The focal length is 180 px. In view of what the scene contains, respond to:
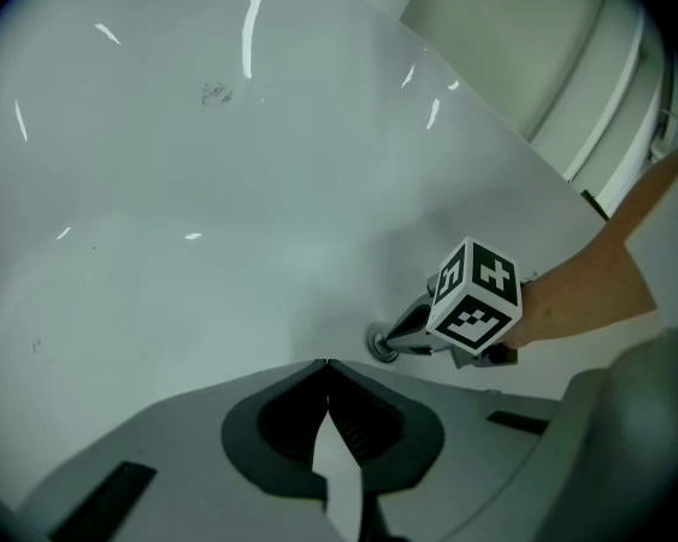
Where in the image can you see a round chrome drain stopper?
[383, 345]

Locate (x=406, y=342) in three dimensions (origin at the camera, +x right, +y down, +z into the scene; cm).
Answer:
(9.3, 9.8, 23.5)

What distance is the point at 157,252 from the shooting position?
21.1cm

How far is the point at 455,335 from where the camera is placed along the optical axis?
0.462 ft

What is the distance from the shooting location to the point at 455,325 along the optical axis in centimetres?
13.7

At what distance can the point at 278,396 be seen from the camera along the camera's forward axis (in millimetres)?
67

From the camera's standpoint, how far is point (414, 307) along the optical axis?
253 millimetres

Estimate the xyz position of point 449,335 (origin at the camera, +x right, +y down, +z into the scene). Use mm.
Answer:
(98, 56, 144)

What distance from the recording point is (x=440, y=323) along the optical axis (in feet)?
0.473

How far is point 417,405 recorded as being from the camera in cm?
6.5

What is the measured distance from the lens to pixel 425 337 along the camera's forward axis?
0.206 m
